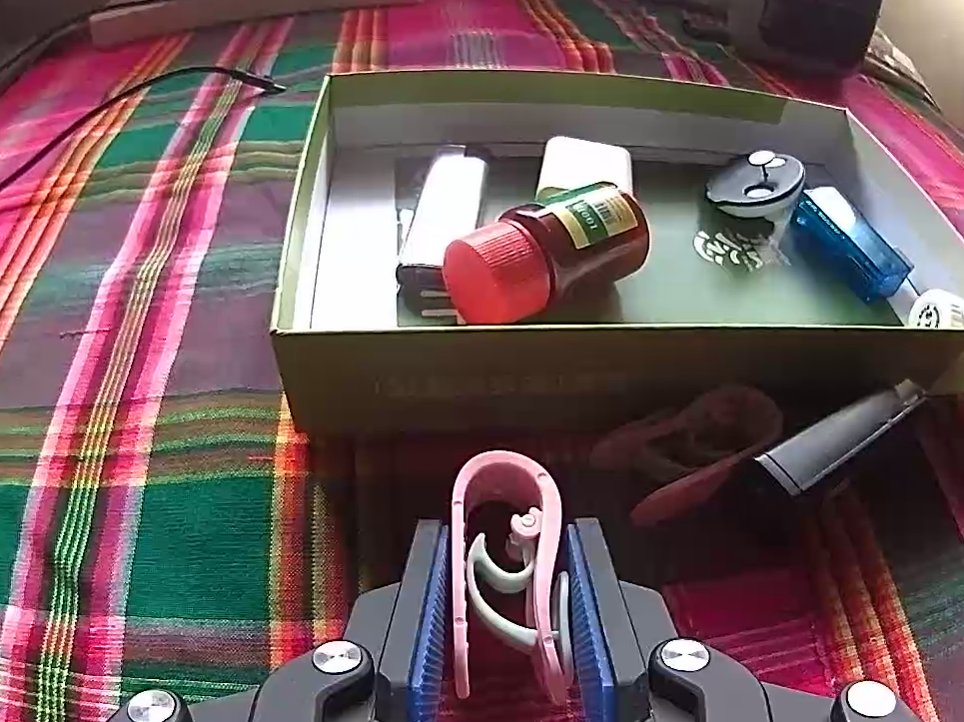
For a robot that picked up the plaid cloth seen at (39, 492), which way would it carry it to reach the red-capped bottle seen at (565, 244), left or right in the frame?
right
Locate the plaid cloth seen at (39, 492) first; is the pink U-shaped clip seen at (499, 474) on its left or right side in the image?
right
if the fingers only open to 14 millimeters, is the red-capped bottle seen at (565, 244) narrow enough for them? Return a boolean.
False
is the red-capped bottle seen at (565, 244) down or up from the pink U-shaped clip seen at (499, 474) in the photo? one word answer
up
